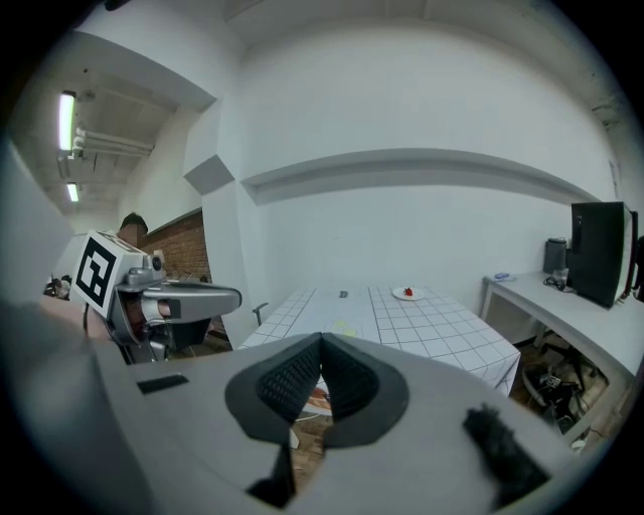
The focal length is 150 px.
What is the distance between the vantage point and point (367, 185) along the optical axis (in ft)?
2.50

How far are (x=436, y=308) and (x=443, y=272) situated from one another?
1.096 ft

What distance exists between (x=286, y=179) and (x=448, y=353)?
1083 millimetres

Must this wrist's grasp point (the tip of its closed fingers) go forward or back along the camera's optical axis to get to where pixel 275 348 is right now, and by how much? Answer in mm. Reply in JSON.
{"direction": "back", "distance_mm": 24}

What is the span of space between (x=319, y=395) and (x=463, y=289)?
955 mm

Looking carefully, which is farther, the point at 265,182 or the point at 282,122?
the point at 265,182

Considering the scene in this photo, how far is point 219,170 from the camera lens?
719mm

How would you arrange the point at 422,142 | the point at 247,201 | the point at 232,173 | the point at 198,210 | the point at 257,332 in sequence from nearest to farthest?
the point at 257,332, the point at 422,142, the point at 232,173, the point at 247,201, the point at 198,210

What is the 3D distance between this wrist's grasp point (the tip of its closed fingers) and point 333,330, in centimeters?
40.9

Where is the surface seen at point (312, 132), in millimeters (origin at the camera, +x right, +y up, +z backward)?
(-57, 624, -637)

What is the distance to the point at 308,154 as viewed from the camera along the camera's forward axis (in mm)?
662

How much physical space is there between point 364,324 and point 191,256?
176.6cm

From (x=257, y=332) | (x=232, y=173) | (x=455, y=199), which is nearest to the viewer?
(x=257, y=332)

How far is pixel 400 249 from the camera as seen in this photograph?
777mm

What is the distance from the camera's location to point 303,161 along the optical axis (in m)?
0.68

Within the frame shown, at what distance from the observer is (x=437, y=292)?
2.122 ft

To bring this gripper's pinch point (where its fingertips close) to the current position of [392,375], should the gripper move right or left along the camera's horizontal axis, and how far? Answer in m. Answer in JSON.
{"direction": "right", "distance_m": 0.036}

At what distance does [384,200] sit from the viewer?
2.477ft

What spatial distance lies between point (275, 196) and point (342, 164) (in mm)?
457

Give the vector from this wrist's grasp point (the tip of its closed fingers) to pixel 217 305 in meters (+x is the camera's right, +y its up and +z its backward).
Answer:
(-0.105, 0.001, -0.031)

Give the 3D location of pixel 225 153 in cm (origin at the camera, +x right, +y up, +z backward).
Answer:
(-57.8, 61.0, -70.4)

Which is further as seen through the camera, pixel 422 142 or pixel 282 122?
pixel 282 122

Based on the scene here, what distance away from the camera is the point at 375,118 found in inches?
21.73

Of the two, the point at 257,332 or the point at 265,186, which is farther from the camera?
the point at 265,186

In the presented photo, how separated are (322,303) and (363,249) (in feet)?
1.22

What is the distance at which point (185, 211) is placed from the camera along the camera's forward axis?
3.379 ft

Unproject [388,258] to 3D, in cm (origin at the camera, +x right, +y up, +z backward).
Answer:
(36.0, -0.9, -80.2)
